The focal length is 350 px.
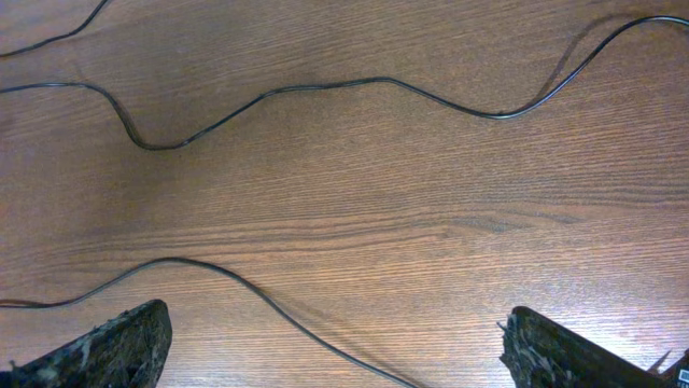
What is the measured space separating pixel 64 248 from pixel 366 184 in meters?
0.33

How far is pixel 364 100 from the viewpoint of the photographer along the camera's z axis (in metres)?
0.32

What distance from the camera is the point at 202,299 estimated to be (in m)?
0.33

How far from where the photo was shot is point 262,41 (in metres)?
0.35

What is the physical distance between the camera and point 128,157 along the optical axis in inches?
14.44

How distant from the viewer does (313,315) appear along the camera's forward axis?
1.002ft

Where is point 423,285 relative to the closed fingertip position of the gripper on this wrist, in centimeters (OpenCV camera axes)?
(6.8, 4.1, 19.4)

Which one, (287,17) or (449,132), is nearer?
(449,132)

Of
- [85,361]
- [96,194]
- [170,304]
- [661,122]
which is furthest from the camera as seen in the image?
[96,194]

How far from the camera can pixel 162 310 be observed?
0.09 meters

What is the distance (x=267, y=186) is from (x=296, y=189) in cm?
2.9

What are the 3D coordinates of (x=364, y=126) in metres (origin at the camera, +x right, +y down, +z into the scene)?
(0.021, -0.059, 0.314)

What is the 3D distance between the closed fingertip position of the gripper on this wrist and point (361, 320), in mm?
215

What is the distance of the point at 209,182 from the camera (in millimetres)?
342

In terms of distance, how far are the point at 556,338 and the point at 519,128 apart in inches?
9.77

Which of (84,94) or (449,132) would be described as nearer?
(449,132)

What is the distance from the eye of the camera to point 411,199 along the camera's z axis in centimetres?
29.8

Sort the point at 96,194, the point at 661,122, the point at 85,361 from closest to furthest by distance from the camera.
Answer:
the point at 85,361
the point at 661,122
the point at 96,194

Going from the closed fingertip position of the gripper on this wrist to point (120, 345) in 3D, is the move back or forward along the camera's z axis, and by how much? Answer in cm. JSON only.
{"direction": "back", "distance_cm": 2.1}

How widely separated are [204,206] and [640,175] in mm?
370

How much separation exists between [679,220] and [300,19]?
35.5cm

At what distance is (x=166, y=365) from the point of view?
33.1cm

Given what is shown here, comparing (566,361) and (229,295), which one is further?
(229,295)

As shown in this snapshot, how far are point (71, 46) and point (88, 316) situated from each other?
0.30m

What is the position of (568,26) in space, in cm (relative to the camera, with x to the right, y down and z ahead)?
(18.8, -13.8, 28.6)

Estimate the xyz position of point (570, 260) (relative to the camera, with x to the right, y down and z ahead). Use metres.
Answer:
(0.176, 0.052, 0.266)

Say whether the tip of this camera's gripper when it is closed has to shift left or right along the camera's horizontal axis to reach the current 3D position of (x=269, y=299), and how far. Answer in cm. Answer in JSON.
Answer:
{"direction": "left", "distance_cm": 6.5}
